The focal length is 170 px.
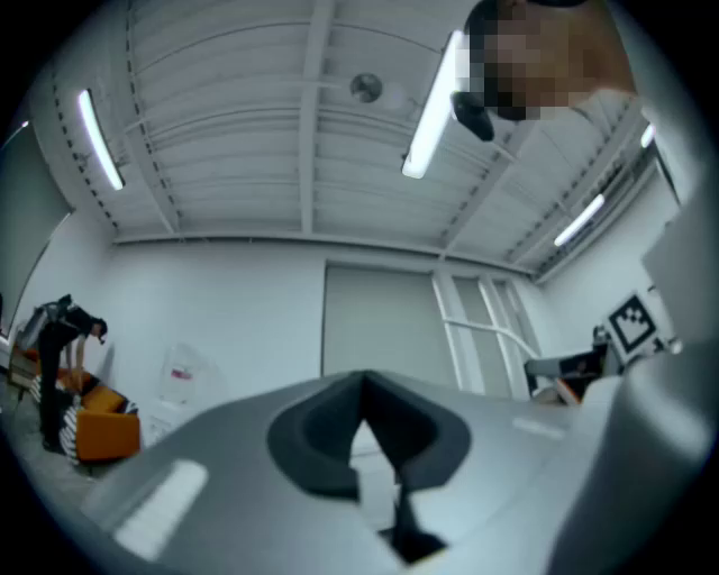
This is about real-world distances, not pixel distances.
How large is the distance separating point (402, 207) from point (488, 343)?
86.71 inches

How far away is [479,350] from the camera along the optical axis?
1930 mm

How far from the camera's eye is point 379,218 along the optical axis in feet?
6.39

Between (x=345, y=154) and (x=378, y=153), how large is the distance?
11.74 inches

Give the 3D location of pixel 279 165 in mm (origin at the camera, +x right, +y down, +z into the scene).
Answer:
(-776, -1163, 1307)

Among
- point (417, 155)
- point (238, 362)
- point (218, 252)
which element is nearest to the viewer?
point (417, 155)

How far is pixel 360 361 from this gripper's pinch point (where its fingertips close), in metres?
1.60

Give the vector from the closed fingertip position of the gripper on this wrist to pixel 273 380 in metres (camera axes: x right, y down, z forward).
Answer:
(-0.712, 0.695, 1.064)

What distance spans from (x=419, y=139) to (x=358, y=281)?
1.56 metres

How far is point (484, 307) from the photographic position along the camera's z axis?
2373 mm

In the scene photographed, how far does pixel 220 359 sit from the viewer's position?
1133mm

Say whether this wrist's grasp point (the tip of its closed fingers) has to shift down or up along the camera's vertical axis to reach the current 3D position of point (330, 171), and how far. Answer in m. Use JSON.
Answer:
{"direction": "up", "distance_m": 1.179}

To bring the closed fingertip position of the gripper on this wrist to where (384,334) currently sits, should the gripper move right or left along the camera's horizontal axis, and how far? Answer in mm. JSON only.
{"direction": "right", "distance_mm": 250}

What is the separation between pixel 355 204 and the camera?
70.04 inches

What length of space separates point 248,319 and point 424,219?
2.26 meters

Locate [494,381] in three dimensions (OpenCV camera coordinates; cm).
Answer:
(179.5, 125.9, 173.8)

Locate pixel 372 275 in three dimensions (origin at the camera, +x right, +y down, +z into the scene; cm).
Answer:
(14.8, -15.4, 216.3)

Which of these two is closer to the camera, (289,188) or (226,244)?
(289,188)

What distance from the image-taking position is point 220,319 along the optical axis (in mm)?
1305

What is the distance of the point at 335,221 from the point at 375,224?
498 millimetres

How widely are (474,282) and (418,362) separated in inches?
74.37

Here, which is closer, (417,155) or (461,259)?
(417,155)

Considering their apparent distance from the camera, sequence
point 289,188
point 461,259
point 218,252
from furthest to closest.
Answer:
point 461,259 > point 218,252 > point 289,188

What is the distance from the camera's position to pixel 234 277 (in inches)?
61.13

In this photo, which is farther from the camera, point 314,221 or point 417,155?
point 314,221

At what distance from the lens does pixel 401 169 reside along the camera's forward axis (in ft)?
3.89

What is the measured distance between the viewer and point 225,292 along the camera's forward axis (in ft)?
4.75
